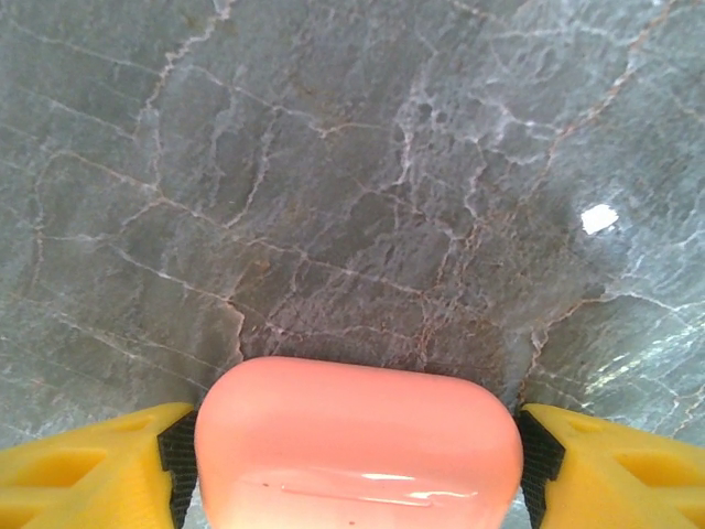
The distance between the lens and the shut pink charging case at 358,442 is 7.2 cm.
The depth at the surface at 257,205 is 7.3 cm.
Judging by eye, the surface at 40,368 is 9.1 cm from the camera.
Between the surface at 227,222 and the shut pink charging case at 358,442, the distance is 4.4 cm.
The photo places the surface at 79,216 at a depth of 7.5 cm.
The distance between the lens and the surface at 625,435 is 7.3 cm.
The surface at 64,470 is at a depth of 7.0 cm.
